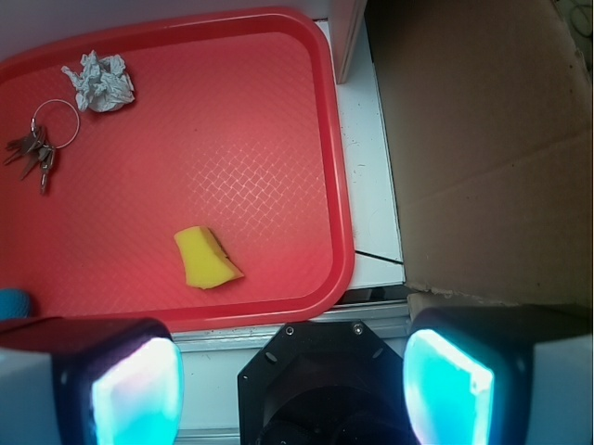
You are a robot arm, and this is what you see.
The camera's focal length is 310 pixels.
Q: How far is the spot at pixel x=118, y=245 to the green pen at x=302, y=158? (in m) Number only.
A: Not in view.
Q: What's the depth to the spot at pixel x=401, y=318? (in m) Number only.
A: 0.278
Q: Point to the sponge.
A: x=206, y=259
Q: From this vantage point, how far off is the spot at pixel x=108, y=235? (in m) Number only.
A: 0.293
